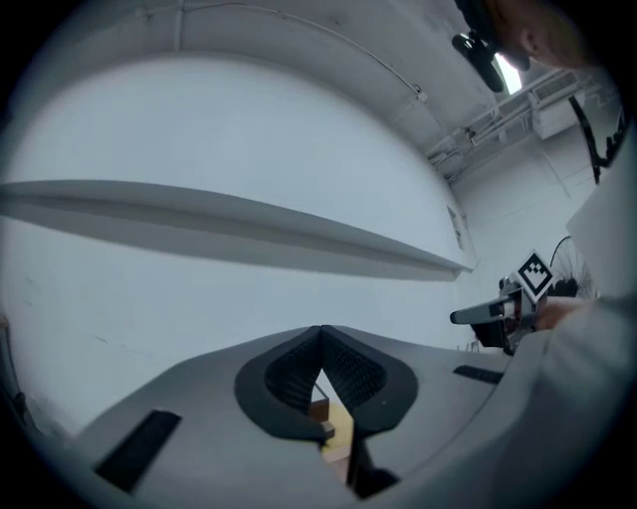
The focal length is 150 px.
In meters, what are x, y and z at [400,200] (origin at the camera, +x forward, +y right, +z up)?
(0.787, 0.480, 0.312)

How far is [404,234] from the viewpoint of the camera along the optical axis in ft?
2.311

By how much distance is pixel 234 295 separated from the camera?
449mm

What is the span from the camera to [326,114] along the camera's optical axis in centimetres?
70.8

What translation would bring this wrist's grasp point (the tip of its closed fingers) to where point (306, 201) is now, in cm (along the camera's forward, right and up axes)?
(35.9, -4.8, 22.3)

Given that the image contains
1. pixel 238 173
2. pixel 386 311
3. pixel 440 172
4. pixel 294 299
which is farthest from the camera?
pixel 440 172

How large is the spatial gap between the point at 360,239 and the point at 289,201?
36.2cm

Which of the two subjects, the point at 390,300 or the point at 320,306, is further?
the point at 390,300

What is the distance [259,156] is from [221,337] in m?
0.608

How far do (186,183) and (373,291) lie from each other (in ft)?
2.784

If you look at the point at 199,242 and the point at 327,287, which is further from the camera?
the point at 327,287

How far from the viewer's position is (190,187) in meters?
0.314

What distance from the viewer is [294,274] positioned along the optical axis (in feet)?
1.835

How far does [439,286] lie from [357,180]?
116.6 centimetres

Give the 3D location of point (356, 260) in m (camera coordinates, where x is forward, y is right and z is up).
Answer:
(0.713, 0.186, -0.036)

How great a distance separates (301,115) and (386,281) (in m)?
0.986

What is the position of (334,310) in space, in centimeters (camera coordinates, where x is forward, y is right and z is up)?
(59.9, 6.8, -23.8)

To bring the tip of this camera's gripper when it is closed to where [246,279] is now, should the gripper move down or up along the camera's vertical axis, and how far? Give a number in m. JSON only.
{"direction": "down", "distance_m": 0.036}

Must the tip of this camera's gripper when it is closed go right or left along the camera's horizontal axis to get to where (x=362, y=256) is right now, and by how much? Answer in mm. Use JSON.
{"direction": "right", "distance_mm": 215}

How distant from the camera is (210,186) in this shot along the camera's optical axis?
0.340 metres

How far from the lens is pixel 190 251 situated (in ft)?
1.354

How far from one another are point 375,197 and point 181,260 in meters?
0.824

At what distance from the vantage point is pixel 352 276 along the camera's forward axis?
2.227 ft

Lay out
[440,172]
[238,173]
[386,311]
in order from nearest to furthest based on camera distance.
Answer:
[238,173] → [386,311] → [440,172]

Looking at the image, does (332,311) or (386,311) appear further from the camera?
(386,311)

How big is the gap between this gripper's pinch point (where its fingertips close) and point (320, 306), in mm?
494

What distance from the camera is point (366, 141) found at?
2.681ft
